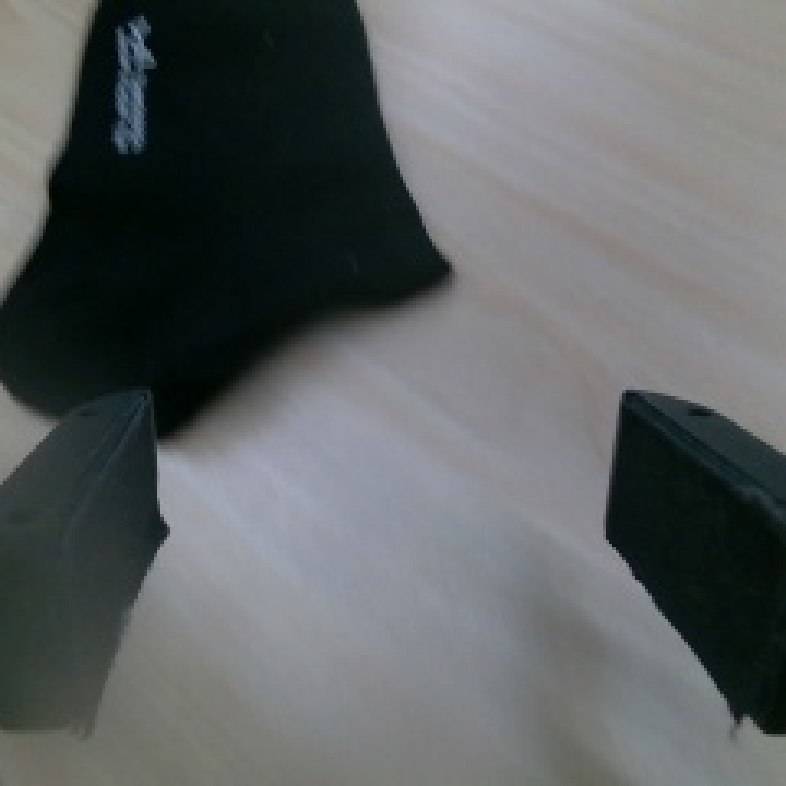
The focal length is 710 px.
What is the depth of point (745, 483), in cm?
7.3
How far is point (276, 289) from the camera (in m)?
0.160
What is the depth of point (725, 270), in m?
0.155
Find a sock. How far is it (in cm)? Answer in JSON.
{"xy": [230, 227], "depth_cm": 16.9}
